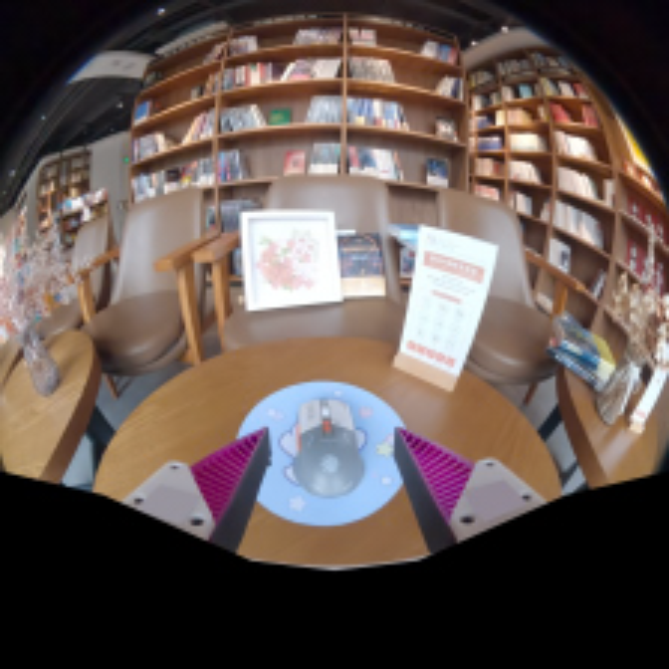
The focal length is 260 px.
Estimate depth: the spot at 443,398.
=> I'd estimate 1.1 feet.
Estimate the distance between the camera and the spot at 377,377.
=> Close to 1.2 feet.
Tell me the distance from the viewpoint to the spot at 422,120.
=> It's about 4.7 feet away.
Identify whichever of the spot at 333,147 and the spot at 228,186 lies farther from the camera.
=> The more distant is the spot at 228,186.
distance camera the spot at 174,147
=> About 4.0 feet.
